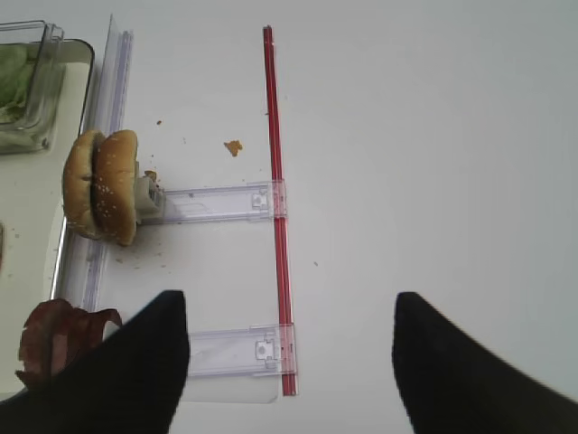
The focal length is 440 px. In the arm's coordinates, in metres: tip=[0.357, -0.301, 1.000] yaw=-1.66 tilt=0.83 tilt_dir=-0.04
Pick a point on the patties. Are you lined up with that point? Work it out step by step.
Patties: pixel (55, 343)
Where the gripper would land if lowered vertically: (307, 386)
Offset right in the picture ≈ -0.166 m
Offset up in the picture ≈ 0.023 m
Picture right, in the arm's axes = (cos(yaw), sin(yaw)) = (cos(-1.66), sin(-1.66)) = (-0.089, -0.996)
Picture up, in the arm's axes = (-sin(yaw), cos(yaw)) = (0.996, -0.089)
Move = offset right × picture right + offset up × picture up = -0.166 × (-0.089, -0.996) + 0.023 × (0.996, -0.089) = (0.038, 0.163) m
Target = tip + move = (0.357, -0.301) + (0.038, 0.163) = (0.395, -0.138) m
Length of the move = √(0.038² + 0.163²) = 0.167 m
Lined up (within 0.02 m)? 0.167 ≥ 0.02, so no
